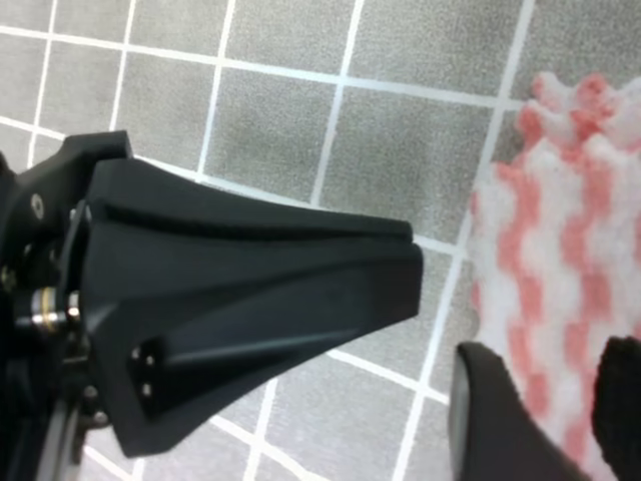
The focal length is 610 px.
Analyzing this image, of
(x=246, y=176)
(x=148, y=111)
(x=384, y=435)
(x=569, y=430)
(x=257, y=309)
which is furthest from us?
(x=148, y=111)

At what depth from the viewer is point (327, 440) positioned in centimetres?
18.1

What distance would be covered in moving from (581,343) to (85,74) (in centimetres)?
19.9

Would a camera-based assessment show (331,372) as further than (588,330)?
Yes

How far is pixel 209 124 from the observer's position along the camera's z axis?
20.3 centimetres

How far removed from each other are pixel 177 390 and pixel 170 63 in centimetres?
13.3

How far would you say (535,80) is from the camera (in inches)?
5.77

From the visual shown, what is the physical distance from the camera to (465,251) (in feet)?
0.515

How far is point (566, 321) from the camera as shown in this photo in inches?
5.62

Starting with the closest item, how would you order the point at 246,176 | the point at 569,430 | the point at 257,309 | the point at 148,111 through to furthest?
the point at 257,309 < the point at 569,430 < the point at 246,176 < the point at 148,111

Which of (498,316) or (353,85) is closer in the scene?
(498,316)

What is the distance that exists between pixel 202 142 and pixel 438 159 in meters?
0.084

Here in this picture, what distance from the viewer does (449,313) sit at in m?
0.160

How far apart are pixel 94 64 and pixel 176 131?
0.052 meters

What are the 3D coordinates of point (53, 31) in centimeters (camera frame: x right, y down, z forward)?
(-10.3, -9.1, 24.8)

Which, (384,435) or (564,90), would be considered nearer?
(564,90)

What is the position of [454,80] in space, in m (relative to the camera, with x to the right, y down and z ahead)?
(0.037, -0.046, 0.157)

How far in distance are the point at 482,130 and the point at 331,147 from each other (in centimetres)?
4.4

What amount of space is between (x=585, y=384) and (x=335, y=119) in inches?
3.77

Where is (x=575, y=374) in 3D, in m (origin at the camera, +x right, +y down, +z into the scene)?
(0.061, 0.027, 0.141)

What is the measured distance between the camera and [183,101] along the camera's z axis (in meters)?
0.209

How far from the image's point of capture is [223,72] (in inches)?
7.84

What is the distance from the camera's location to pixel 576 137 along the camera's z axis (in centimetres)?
14.2
